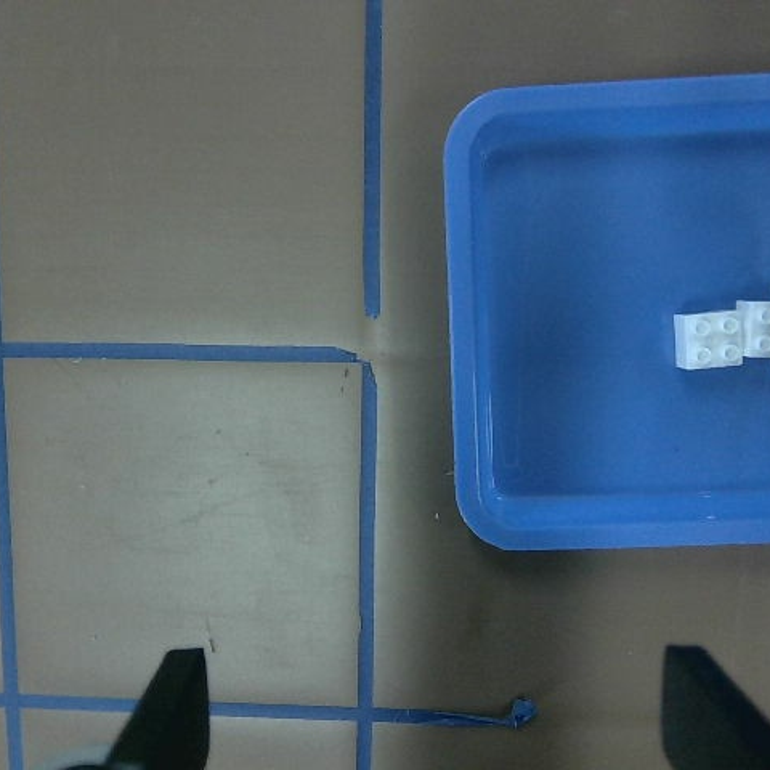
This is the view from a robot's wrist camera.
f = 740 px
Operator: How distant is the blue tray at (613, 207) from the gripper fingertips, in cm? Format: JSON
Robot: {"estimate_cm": 35.4}
